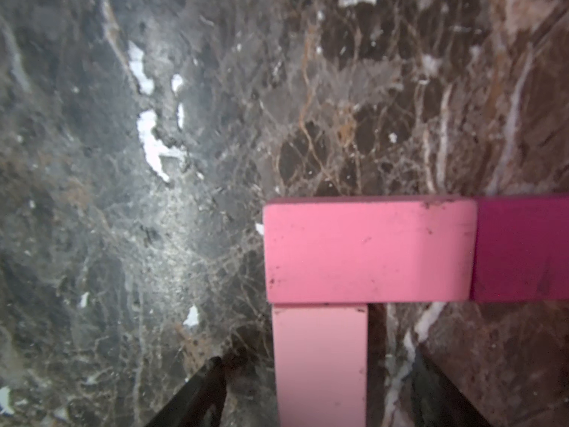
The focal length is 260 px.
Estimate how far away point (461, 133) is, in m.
0.081
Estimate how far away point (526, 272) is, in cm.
7.4
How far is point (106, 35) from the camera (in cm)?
7.8
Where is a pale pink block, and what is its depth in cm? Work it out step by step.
Location: (321, 386)
Opposite edges: (275, 374), (366, 374)
Apparent size = 366 - 275 = 91 px
Physical size ~ 2.9 cm
Distance = focal length * physical size / apparent size = 260 * 2.9 / 91 = 8.3 cm
